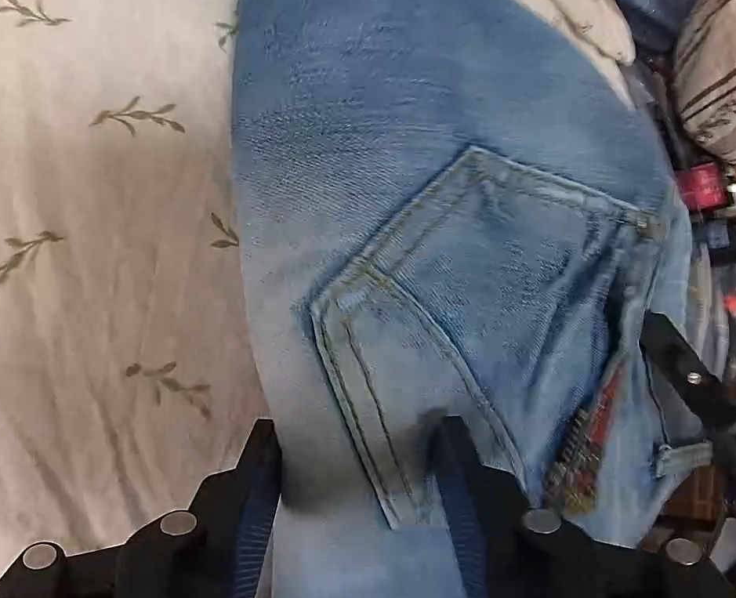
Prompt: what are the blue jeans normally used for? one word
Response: wearing

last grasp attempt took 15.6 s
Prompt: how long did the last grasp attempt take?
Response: 15.6 s

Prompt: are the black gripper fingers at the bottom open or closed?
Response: open, spread apart

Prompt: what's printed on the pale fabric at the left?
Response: It has small green-brown leafy sprigs scattered over it.

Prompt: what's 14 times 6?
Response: 14 times 6 is 84.

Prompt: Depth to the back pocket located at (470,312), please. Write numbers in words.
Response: twelve centimetres

